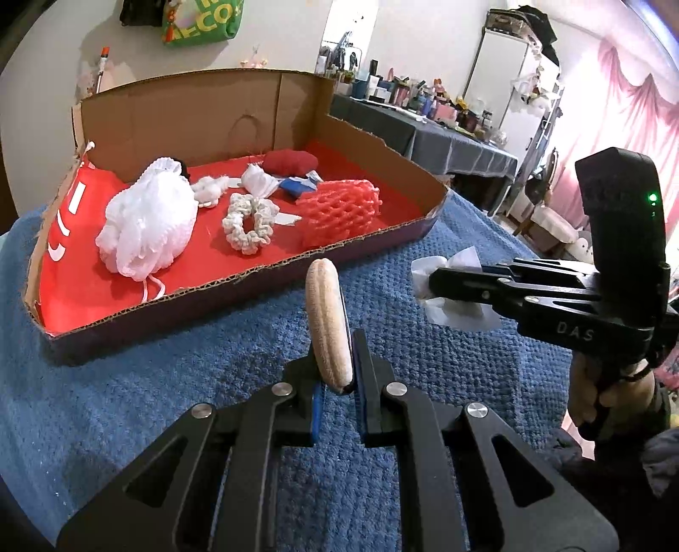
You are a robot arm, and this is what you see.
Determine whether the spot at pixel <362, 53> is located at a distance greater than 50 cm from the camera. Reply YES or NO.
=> YES
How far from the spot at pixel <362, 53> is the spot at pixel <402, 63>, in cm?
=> approximately 30.6 cm
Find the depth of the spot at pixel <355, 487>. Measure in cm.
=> approximately 10.4 cm
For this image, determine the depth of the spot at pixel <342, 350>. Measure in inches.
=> approximately 3.3 in
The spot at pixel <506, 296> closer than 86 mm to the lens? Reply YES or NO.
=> NO
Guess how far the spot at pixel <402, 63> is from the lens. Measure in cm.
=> approximately 119.7 cm
